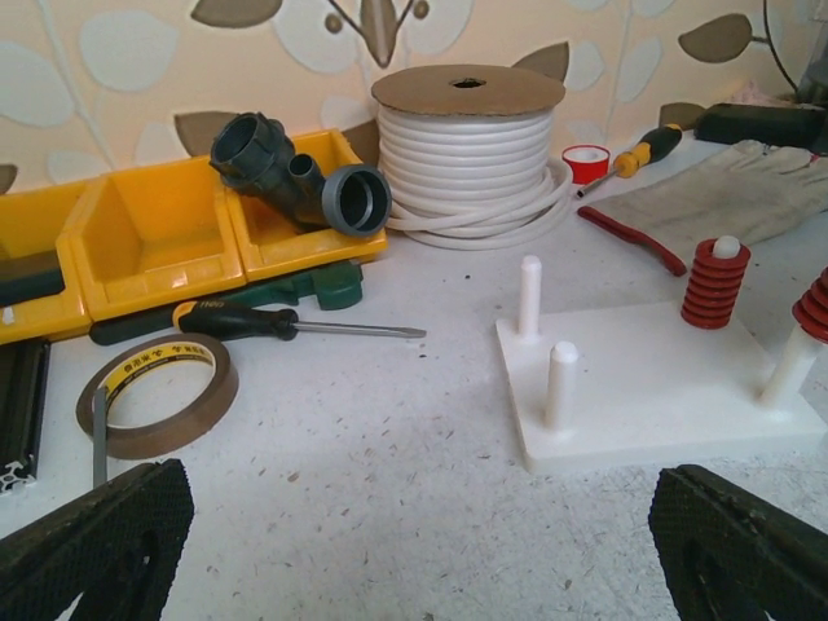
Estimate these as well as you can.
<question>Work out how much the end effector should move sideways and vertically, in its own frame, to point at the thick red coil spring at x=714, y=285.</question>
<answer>Right 179 mm, down 45 mm</answer>
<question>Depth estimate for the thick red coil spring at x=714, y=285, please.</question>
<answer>Around 312 mm</answer>
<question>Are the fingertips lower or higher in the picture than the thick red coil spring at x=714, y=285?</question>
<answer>Lower</answer>
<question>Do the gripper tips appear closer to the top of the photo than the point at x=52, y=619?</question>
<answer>Yes</answer>
